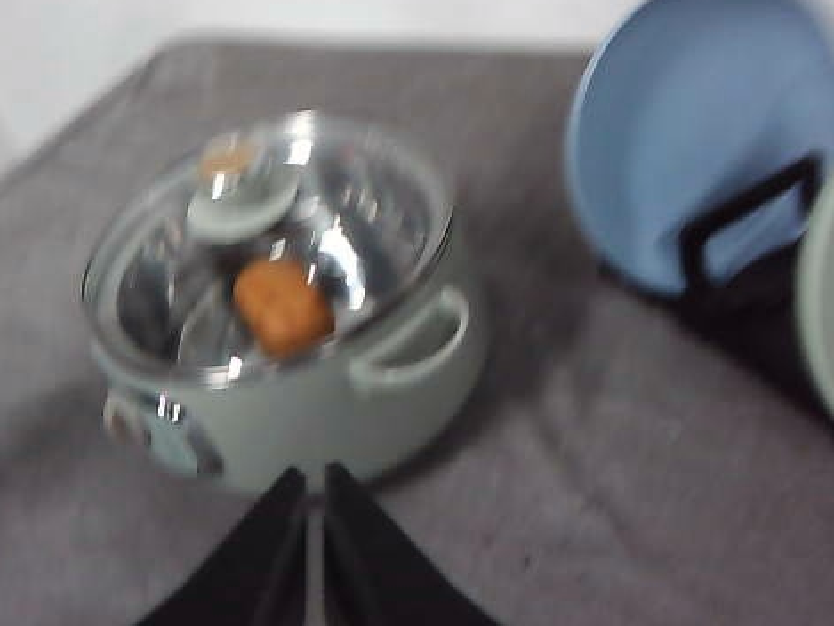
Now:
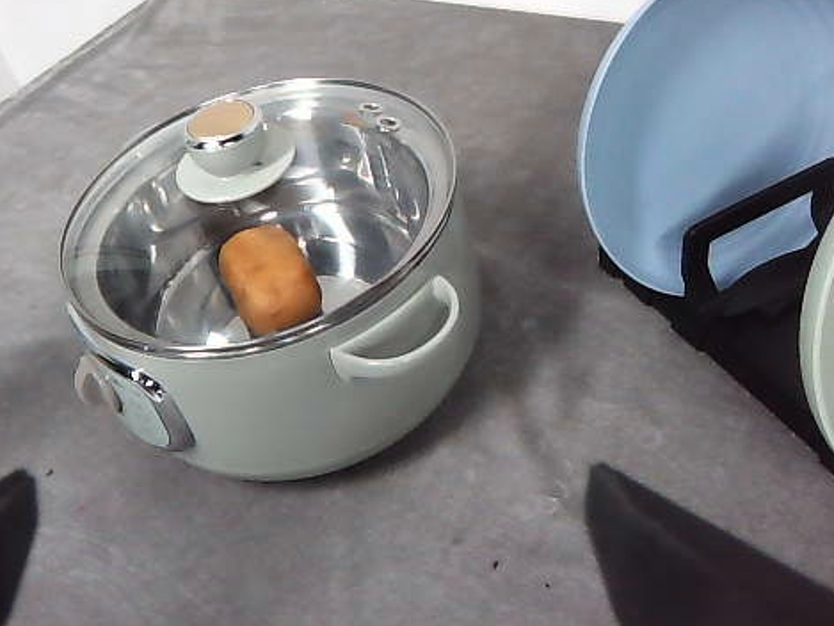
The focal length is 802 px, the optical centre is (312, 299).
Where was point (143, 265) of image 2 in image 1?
[161, 302]
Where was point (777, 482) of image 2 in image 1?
[792, 463]
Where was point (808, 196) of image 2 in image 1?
[794, 190]
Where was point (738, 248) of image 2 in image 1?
[734, 243]
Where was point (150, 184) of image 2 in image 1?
[164, 225]
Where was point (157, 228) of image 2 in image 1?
[172, 267]
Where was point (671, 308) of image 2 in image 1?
[674, 305]
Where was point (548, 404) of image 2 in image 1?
[564, 406]
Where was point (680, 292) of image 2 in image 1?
[681, 289]
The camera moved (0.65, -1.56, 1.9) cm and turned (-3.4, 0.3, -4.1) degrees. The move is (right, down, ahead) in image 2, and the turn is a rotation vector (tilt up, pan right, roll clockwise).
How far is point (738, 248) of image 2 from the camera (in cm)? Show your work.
Same point in image 1: (734, 243)
Lens distortion: small
With the camera's turn undone = (734, 243) rotated by (3.4, -0.3, 4.1) degrees = (735, 226)
Disparity in y = 226 - 248 = -22 px
Pixels from centre = 226 - 299 = -73 px
Depth = (focal length · move down - pixels from centre · move ahead) / disparity = (802 · (-1.56) - (-73) · 1.9) / (-22) = (-1251.12 - (-138.7)) / (-22) = -1112.42 / (-22) = 50.6 cm
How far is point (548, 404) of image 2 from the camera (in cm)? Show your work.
Same point in image 1: (564, 406)
Lens distortion: small
With the camera's turn undone = (564, 406) rotated by (3.4, -0.3, 4.1) degrees = (551, 375)
Disparity in y = 375 - 404 = -29 px
Pixels from centre = 375 - 299 = 76 px
Depth = (focal length · move down - pixels from centre · move ahead) / disparity = (802 · (-1.56) - 76 · 1.9) / (-29) = (-1251.12 - 144.4) / (-29) = -1395.52 / (-29) = 48.1 cm
